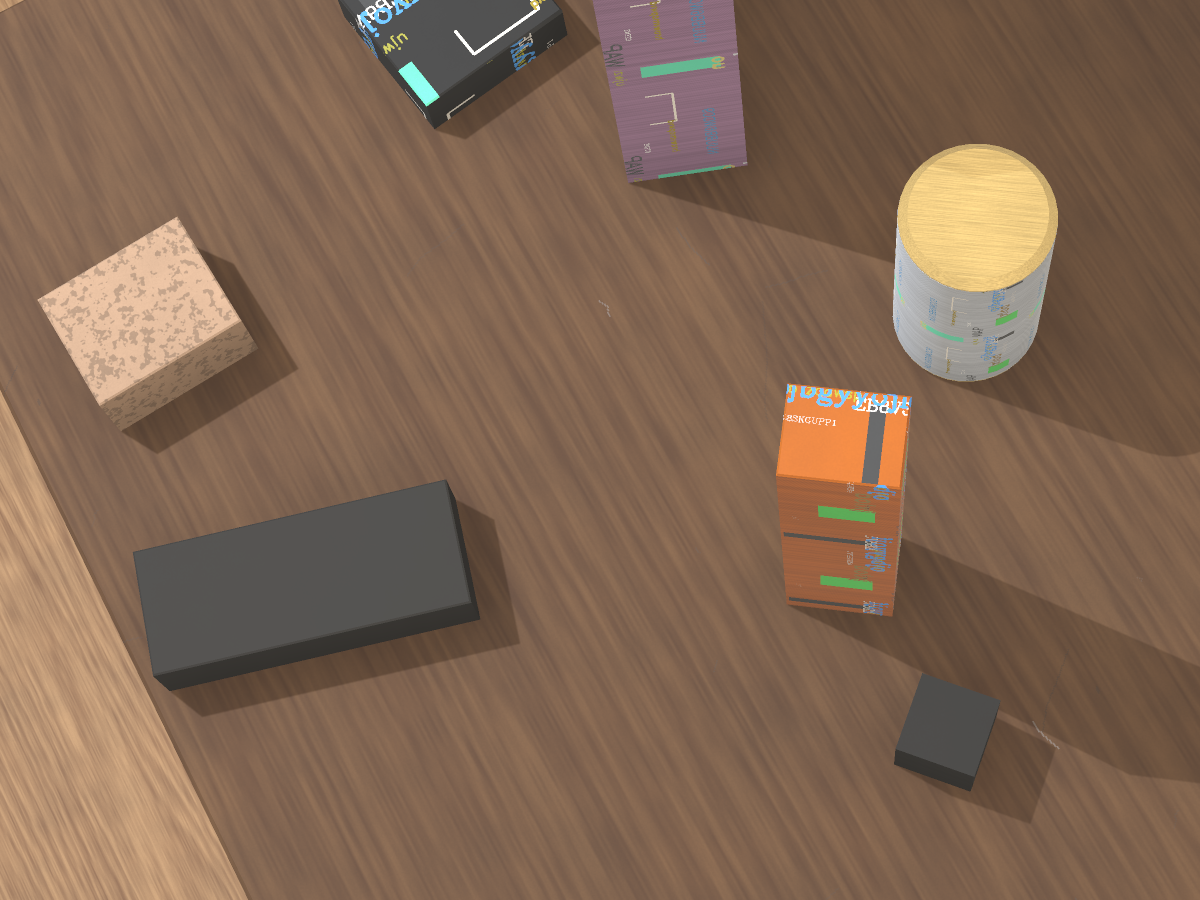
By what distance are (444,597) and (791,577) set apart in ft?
0.500

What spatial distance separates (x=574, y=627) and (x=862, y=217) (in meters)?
0.234

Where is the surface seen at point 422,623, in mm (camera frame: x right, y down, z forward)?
(-78, 77, 1176)

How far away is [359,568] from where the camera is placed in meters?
1.170

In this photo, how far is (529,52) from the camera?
1263mm

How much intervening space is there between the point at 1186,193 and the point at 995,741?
272 millimetres

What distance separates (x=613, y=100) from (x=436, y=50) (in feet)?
0.407

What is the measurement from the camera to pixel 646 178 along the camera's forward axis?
1.246 m

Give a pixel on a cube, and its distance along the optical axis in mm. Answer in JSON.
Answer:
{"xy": [946, 732], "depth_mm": 1123}

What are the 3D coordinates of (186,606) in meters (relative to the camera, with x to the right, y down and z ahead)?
(-0.182, 0.069, 1.172)

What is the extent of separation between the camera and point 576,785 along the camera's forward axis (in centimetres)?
116.5

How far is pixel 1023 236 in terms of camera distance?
1.094m

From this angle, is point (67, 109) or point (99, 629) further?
point (99, 629)

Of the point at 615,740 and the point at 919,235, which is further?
the point at 615,740

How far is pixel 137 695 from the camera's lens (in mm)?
1919

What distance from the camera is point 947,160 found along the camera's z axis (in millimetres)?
1107

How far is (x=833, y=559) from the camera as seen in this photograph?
1.097 meters
